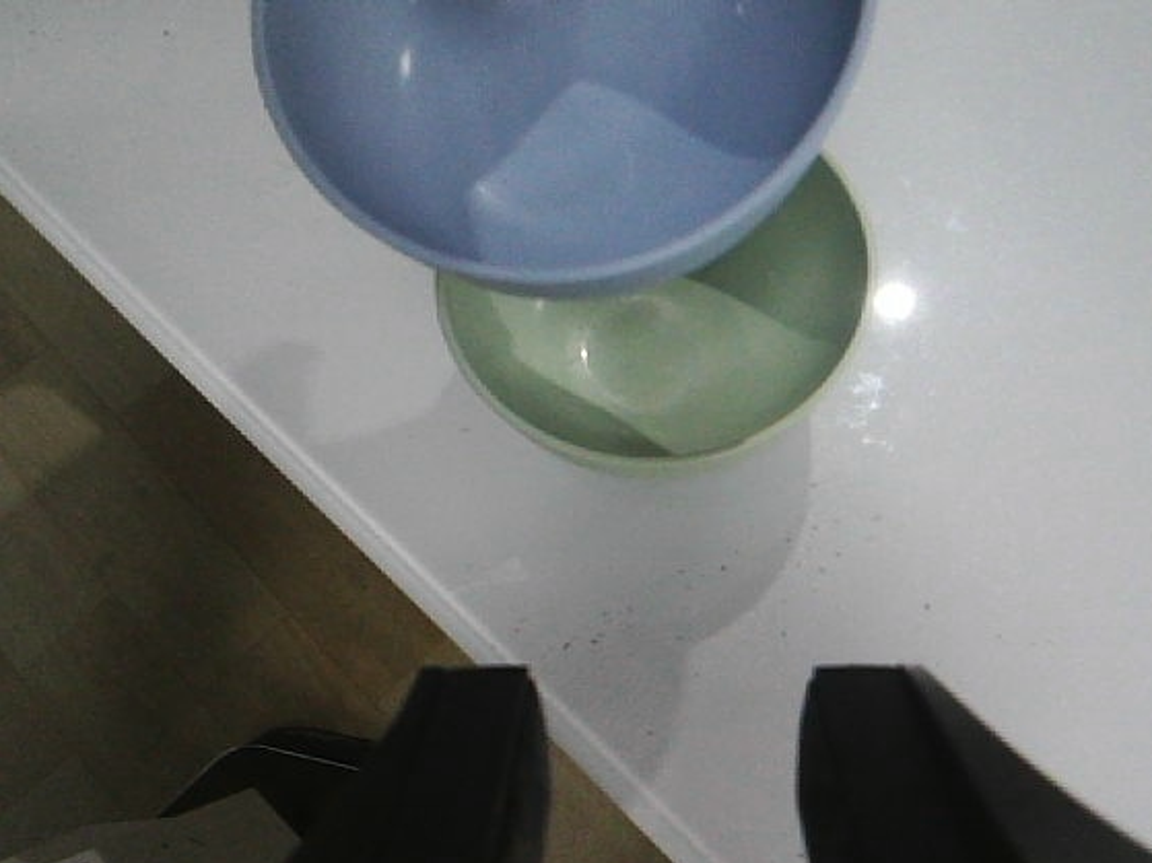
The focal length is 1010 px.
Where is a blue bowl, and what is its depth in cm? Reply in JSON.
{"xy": [534, 145], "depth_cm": 29.7}
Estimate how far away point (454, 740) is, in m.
0.095
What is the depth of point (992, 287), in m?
0.377
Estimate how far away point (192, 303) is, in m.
0.383
